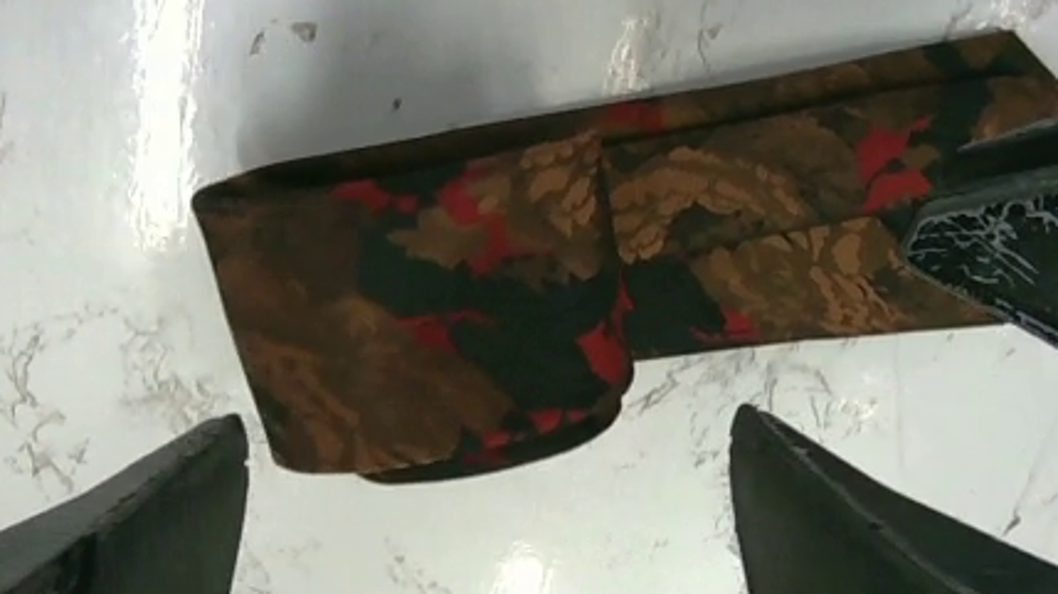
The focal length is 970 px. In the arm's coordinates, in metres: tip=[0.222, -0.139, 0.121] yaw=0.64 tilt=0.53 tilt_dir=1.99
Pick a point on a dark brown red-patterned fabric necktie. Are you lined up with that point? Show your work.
Dark brown red-patterned fabric necktie: pixel (447, 301)
Going straight down, the gripper lands at: (454, 307)
Gap right in the picture ≈ -0.002 m
Gap up in the picture ≈ 0.001 m
Picture right, in the arm's axes = (cos(yaw), sin(yaw)) = (cos(0.64), sin(0.64)) = (0.802, 0.597)
Picture up, in the arm's axes = (-sin(yaw), cos(yaw)) = (-0.597, 0.802)
Move = gap right × picture right + gap up × picture up = -0.002 × (0.802, 0.597) + 0.001 × (-0.597, 0.802) = (-0.002, 0.000) m
New position = tip + move = (0.222, -0.139) + (-0.002, 0.000) = (0.220, -0.139) m
Distance to move = √((-0.002)² + 0.000²) = 0.002 m
Lined up (within 0.02 m)? 0.002 < 0.02, so yes
